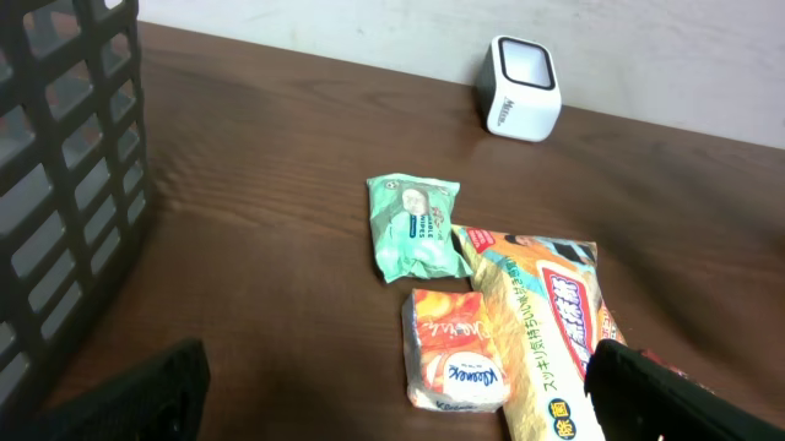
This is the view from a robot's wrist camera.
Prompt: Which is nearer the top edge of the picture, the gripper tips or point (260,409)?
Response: the gripper tips

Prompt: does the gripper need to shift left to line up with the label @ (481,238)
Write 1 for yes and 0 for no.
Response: 0

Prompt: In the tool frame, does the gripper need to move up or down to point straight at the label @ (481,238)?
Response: down

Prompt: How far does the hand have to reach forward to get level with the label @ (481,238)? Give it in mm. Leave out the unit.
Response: 205

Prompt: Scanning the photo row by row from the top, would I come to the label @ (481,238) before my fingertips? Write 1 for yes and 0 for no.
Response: 1

